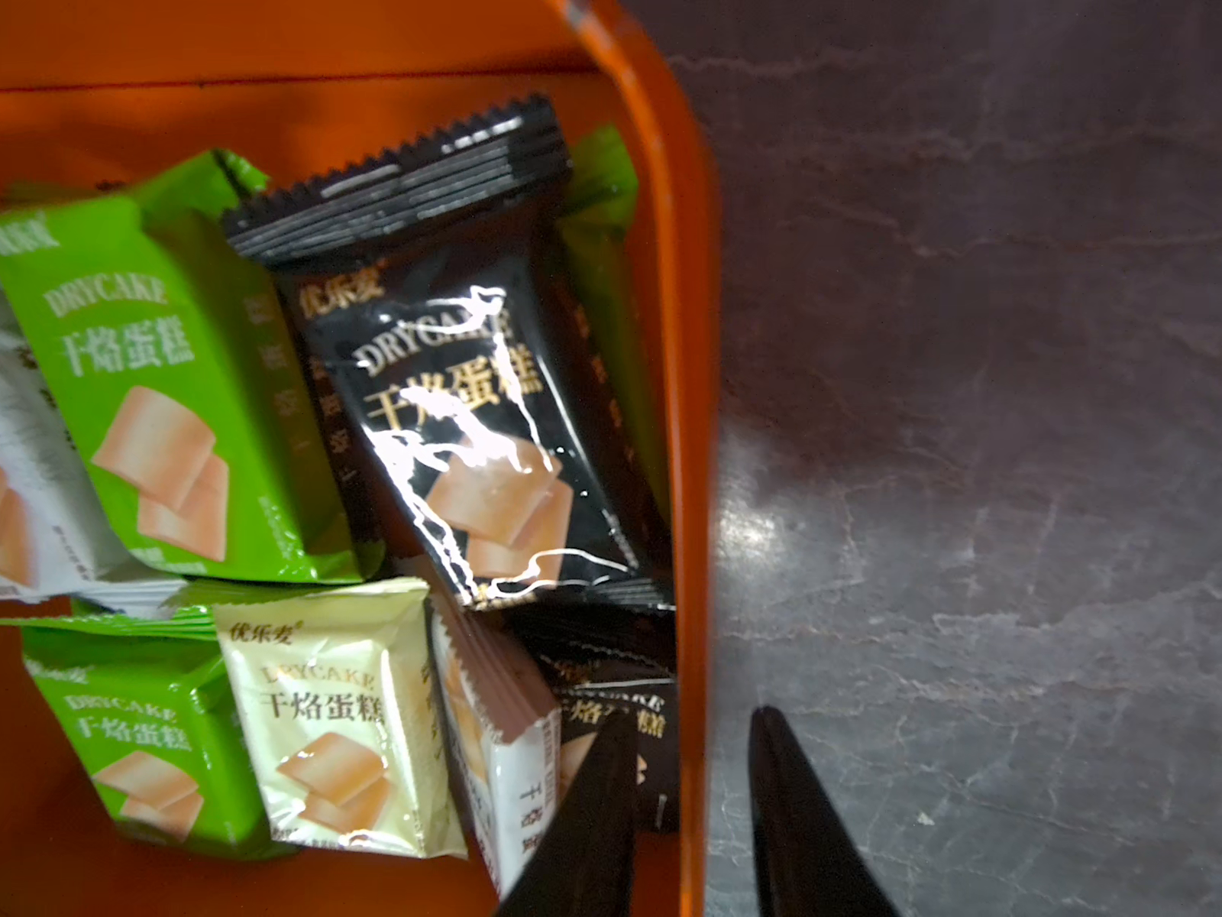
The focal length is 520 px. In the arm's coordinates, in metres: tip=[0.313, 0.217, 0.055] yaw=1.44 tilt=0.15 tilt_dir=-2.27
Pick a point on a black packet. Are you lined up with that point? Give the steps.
Black packet: at (408, 250)
Going straight down, the gripper lands at: (711, 588)
Gap right in the image ≈ -0.045 m
Gap up in the image ≈ 0.080 m
Image right, in the arm's axes = (cos(yaw), sin(yaw)) = (cos(1.44), sin(1.44)) = (0.130, 0.991)
Image up, in the arm's axes = (-sin(yaw), cos(yaw)) = (-0.991, 0.130)
Move = gap right × image right + gap up × image up = -0.045 × (0.130, 0.991) + 0.080 × (-0.991, 0.130) = (-0.085, -0.034) m
New position = tip + move = (0.313, 0.217) + (-0.085, -0.034) = (0.228, 0.183) m
Distance to move = √((-0.085)² + (-0.034)²) = 0.092 m
Lined up (within 0.02 m)? 0.092 ≥ 0.02, so no
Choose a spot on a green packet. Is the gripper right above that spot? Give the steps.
Green packet: at (148, 316)
Going straight down, the gripper lands at: (711, 588)
Gap right in the image ≈ -0.093 m
Gap up in the image ≈ 0.069 m
Image right, in the arm's axes = (cos(yaw), sin(yaw)) = (cos(1.44), sin(1.44)) = (0.130, 0.991)
Image up, in the arm's axes = (-sin(yaw), cos(yaw)) = (-0.991, 0.130)
Move = gap right × image right + gap up × image up = -0.093 × (0.130, 0.991) + 0.069 × (-0.991, 0.130) = (-0.080, -0.083) m
New position = tip + move = (0.313, 0.217) + (-0.080, -0.083) = (0.233, 0.134) m
Distance to move = √((-0.080)² + (-0.083)²) = 0.115 m
Lined up (within 0.02 m)? 0.115 ≥ 0.02, so no
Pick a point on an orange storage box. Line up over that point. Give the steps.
Orange storage box: at (102, 90)
Going straight down, the gripper lands at: (711, 588)
Gap right in the image ≈ -0.123 m
Gap up in the image ≈ 0.106 m
Image right, in the arm's axes = (cos(yaw), sin(yaw)) = (cos(1.44), sin(1.44)) = (0.130, 0.991)
Image up, in the arm's axes = (-sin(yaw), cos(yaw)) = (-0.991, 0.130)
Move = gap right × image right + gap up × image up = -0.123 × (0.130, 0.991) + 0.106 × (-0.991, 0.130) = (-0.121, -0.108) m
New position = tip + move = (0.313, 0.217) + (-0.121, -0.108) = (0.192, 0.109) m
Distance to move = √((-0.121)² + (-0.108)²) = 0.162 m
Lined up before the move (within 0.02 m)? 0.162 ≥ 0.02, so no
